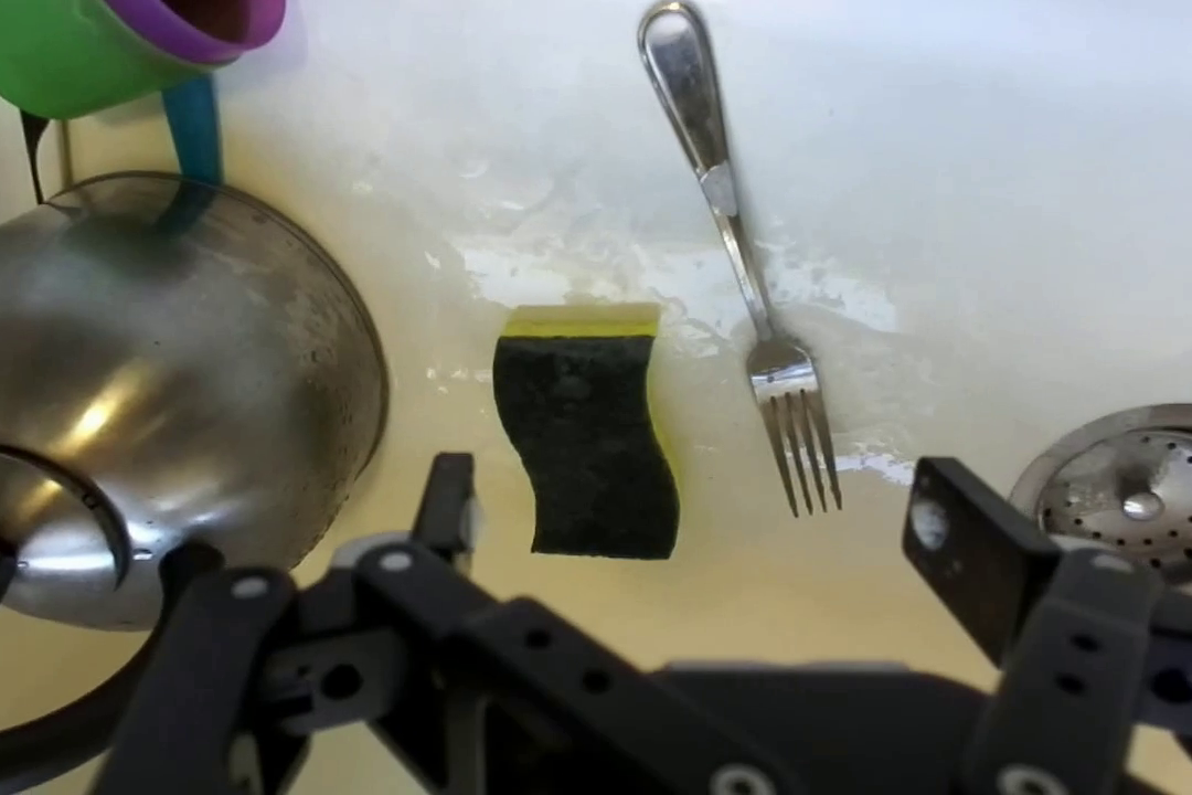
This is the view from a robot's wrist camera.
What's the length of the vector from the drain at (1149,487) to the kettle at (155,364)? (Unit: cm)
~40.4cm

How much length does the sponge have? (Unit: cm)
~12.1cm

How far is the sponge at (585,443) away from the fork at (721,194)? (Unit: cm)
~11.9cm

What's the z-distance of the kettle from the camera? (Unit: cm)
~28.9cm

